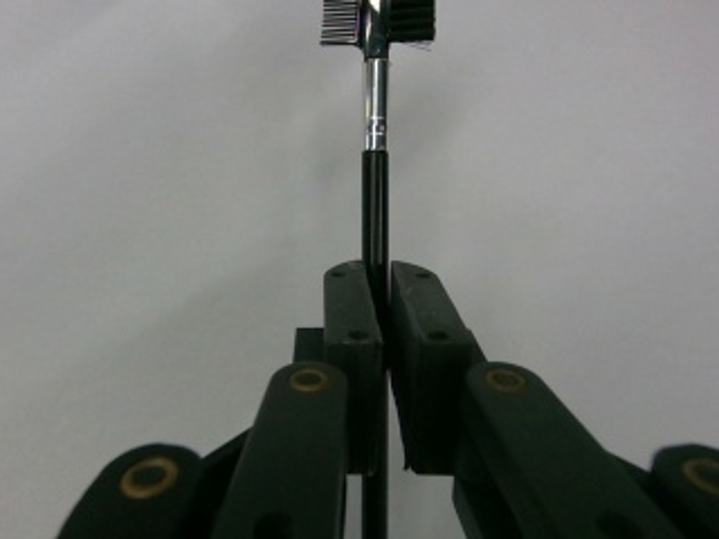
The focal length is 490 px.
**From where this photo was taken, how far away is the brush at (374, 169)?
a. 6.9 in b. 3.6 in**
b. 3.6 in

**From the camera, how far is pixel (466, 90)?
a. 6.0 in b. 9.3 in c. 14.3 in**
a. 6.0 in

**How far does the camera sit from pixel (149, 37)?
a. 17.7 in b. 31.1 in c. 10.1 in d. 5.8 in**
d. 5.8 in

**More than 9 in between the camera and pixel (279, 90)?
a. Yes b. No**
b. No

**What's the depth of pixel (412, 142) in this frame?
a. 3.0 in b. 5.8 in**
b. 5.8 in

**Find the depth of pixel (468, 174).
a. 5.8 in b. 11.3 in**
a. 5.8 in

